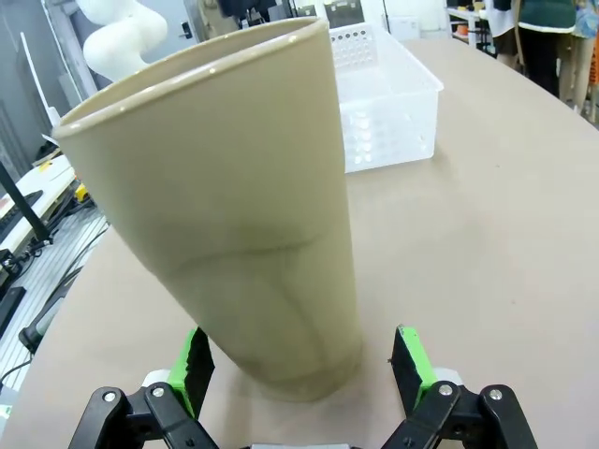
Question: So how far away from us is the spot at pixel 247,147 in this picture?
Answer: The depth is 6.9 cm.

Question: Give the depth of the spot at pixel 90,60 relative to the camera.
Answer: I'd estimate 55.7 cm.

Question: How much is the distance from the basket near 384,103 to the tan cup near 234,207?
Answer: I get 21.5 cm.

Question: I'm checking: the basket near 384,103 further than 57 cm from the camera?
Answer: Nope

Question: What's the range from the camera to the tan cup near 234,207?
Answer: It's roughly 7.6 cm from the lens.

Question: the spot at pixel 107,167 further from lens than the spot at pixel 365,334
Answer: Nope

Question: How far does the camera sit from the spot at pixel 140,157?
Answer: The camera is 6.3 cm from the spot at pixel 140,157.

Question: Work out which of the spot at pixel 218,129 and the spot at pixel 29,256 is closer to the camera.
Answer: Pretty sure it's the spot at pixel 218,129.

